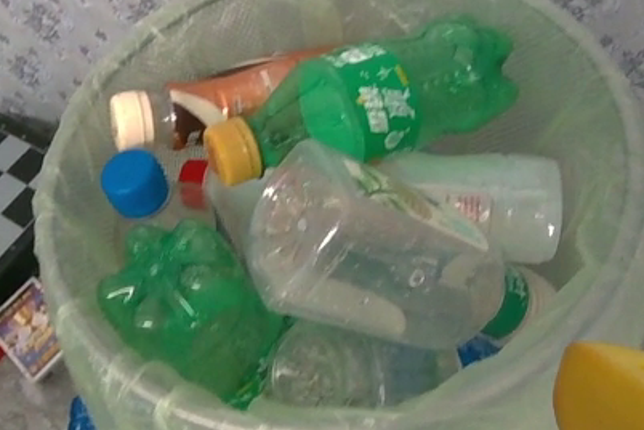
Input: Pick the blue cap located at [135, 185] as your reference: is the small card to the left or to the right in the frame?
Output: left
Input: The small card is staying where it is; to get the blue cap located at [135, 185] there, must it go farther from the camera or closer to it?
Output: farther
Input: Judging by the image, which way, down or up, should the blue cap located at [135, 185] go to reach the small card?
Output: down
